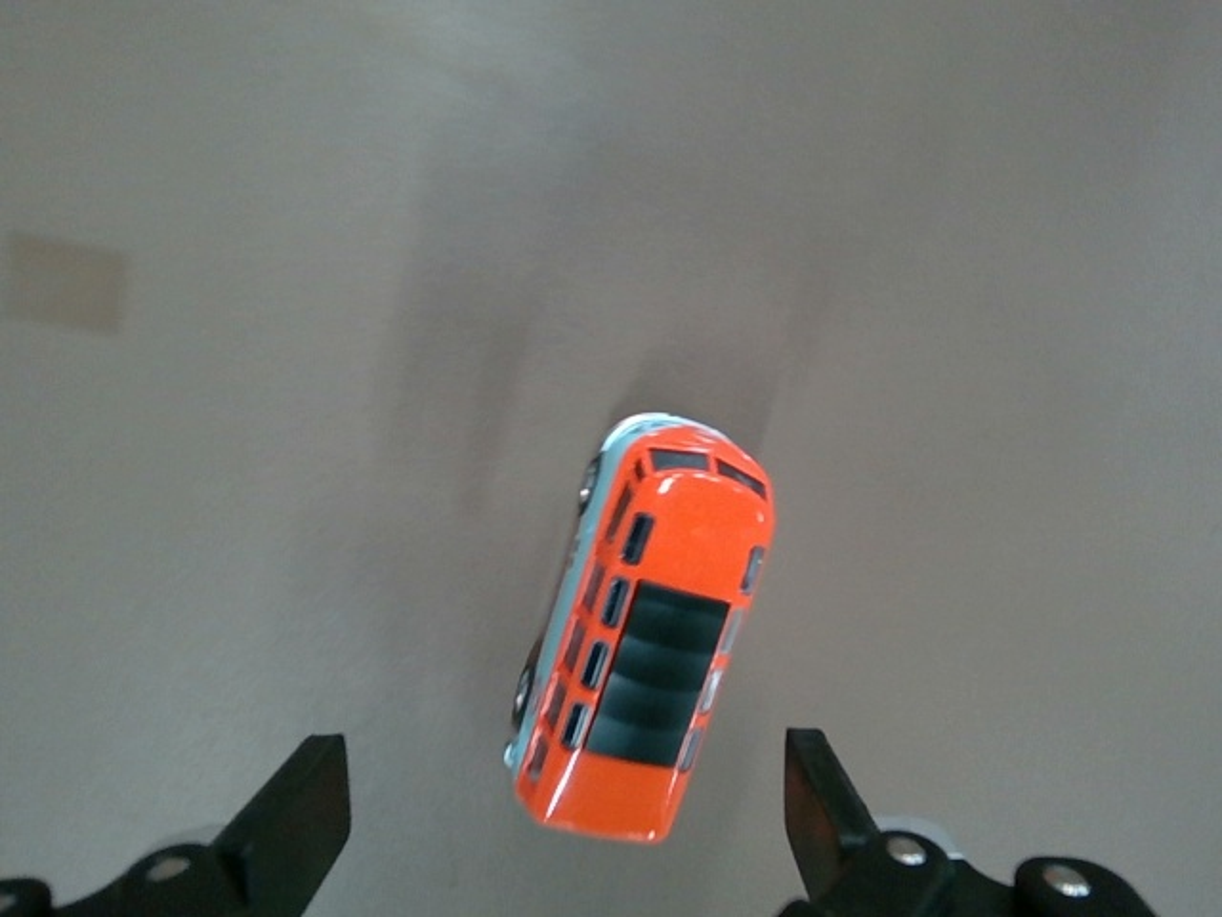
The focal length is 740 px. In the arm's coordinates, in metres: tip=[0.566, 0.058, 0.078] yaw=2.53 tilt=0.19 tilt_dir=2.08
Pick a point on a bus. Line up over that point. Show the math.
Bus: at (650, 648)
Going straight down, the gripper lands at: (551, 659)
Error right in the image ≈ 0.024 m
Error up in the image ≈ 0.009 m
Image right, in the arm's axes = (cos(yaw), sin(yaw)) = (cos(2.53), sin(2.53)) = (-0.819, 0.574)
Image up, in the arm's axes = (-sin(yaw), cos(yaw)) = (-0.574, -0.819)
Move = error right × image right + error up × image up = 0.024 × (-0.819, 0.574) + 0.009 × (-0.574, -0.819) = (-0.025, 0.006) m
Target = tip + move = (0.566, 0.058) + (-0.025, 0.006) = (0.541, 0.064) m
Distance to move = √((-0.025)² + 0.006²) = 0.026 m
Lined up before the move (within 0.02 m)? 0.026 ≥ 0.02, so no
